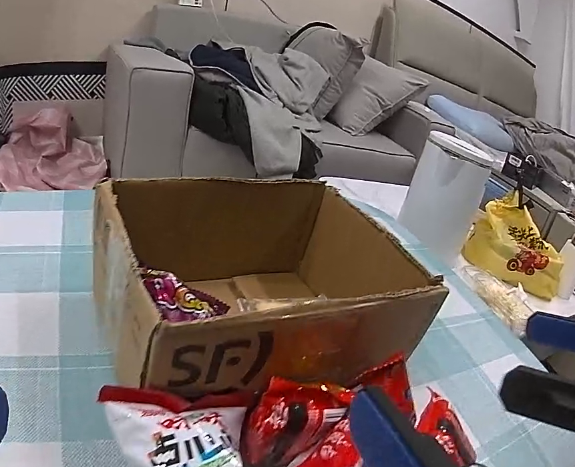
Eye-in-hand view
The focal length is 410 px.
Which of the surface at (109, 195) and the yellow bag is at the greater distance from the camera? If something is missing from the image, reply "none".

yellow bag

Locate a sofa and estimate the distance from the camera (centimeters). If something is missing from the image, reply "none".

(212, 151), 138.7 cm

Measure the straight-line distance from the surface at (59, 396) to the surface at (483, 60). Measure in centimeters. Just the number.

294.3

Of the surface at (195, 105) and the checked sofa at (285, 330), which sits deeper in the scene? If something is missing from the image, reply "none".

none

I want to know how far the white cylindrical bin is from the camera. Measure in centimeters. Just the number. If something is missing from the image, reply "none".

78.6

